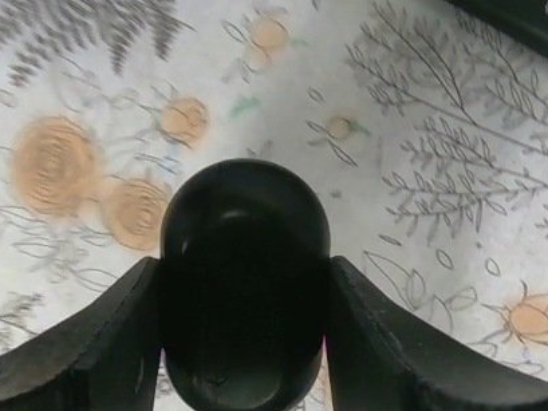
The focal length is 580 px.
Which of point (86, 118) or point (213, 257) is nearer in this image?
point (213, 257)

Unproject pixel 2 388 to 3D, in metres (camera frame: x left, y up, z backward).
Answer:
(0.032, -0.022, -0.066)

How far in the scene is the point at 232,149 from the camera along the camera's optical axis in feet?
0.70

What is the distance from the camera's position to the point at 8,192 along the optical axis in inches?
9.03

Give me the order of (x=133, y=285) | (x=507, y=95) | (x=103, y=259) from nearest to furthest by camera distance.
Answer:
(x=133, y=285) < (x=507, y=95) < (x=103, y=259)

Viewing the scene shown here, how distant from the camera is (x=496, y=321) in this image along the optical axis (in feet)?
0.64

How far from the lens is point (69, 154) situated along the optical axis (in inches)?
8.83

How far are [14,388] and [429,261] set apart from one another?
15.7 cm

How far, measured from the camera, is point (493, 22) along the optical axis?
175mm

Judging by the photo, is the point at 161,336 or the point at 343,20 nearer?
the point at 161,336

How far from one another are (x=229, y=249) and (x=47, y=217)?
0.13 metres

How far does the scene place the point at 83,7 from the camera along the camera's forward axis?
0.731ft

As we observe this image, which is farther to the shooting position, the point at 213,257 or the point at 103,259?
the point at 103,259

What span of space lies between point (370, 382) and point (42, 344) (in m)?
0.05

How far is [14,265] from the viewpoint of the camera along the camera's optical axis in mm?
229

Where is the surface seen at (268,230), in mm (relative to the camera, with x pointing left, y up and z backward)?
(1, -5, -126)

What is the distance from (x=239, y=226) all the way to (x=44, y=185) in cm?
13.2

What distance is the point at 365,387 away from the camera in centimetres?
9.4

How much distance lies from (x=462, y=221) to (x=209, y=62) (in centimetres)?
10.6

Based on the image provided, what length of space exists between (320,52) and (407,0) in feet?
0.11

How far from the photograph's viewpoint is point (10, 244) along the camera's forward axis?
0.753ft

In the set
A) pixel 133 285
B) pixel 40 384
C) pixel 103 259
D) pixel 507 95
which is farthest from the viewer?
pixel 103 259

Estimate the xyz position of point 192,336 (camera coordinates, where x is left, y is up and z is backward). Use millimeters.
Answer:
(19, -30, -130)
